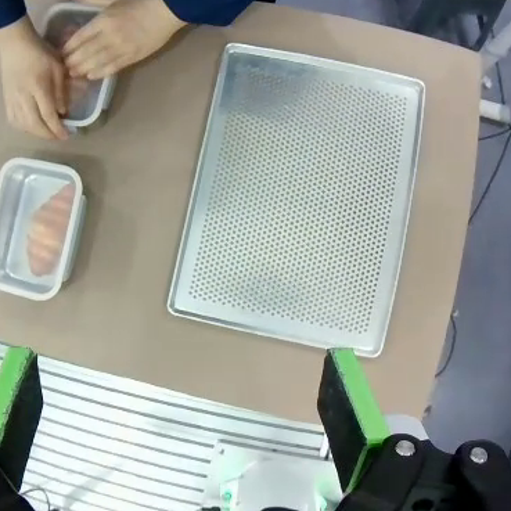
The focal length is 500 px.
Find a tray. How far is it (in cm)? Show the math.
Position in the image: (297, 194)
Opposite edges: (195, 176), (407, 221)
Apparent size = √((407 - 195)² + (221 - 176)²) = 217 px
Real size ≈ 31.0 cm
Distance from the camera = focal length · real size / apparent size = 500 · 31.0 / 217 = 71.4 cm
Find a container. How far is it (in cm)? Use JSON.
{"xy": [33, 226], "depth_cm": 69.7}
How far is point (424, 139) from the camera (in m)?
0.67
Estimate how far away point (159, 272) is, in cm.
71.2
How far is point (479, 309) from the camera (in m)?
1.45
